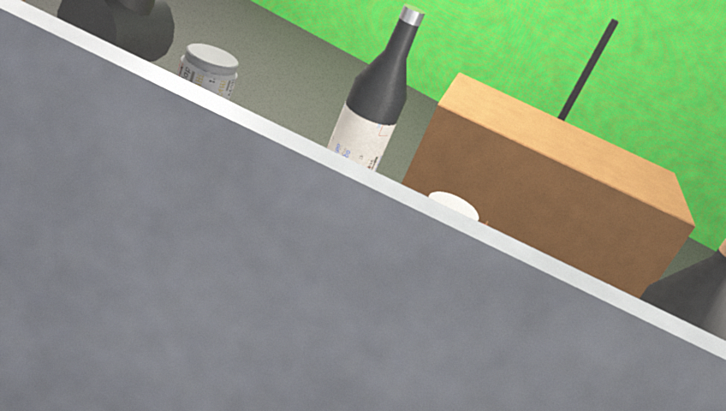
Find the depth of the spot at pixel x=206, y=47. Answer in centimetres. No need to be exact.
Roughly 112 centimetres from the viewpoint.

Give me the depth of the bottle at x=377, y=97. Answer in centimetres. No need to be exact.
It's roughly 97 centimetres from the lens.

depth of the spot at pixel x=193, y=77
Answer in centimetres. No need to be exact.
Roughly 108 centimetres from the viewpoint.

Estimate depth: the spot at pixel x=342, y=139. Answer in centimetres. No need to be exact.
Maybe 101 centimetres.

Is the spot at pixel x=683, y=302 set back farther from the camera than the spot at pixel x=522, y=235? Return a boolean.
false

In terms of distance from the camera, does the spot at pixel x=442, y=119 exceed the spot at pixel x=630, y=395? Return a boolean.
true

